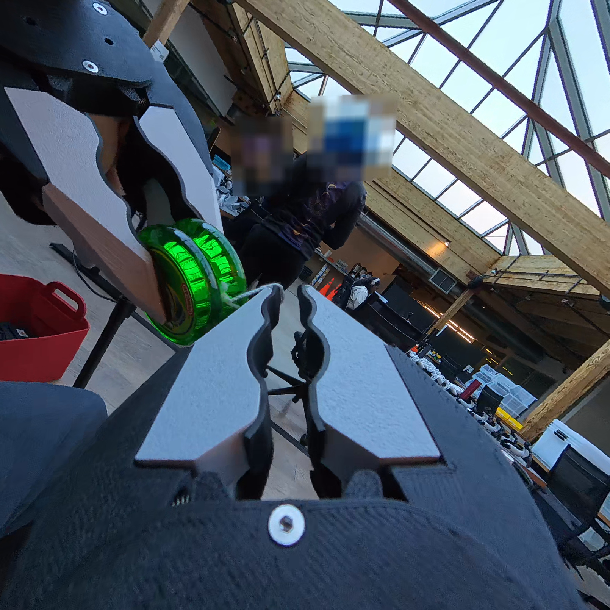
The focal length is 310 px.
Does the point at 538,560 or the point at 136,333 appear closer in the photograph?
the point at 538,560

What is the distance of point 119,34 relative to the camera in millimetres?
149

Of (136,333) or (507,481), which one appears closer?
(507,481)

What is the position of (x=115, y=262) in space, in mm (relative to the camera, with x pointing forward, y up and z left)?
(117, 17, 75)

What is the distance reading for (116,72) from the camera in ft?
0.459

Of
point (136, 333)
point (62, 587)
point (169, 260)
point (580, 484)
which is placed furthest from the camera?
point (580, 484)

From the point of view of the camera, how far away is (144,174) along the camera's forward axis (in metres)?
0.157

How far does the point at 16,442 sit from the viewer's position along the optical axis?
0.340m

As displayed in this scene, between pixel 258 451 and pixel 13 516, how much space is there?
469 mm

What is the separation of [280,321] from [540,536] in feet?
12.979

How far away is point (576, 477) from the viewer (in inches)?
91.92

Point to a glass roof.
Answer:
(596,47)

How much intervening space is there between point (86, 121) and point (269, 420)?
0.143 metres

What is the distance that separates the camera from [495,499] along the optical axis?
5.8 centimetres

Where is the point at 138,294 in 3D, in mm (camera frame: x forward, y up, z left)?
(121, 4, 69)

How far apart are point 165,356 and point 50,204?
177.3 cm

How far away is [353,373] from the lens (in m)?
0.085

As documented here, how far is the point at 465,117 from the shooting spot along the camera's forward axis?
12.969 feet
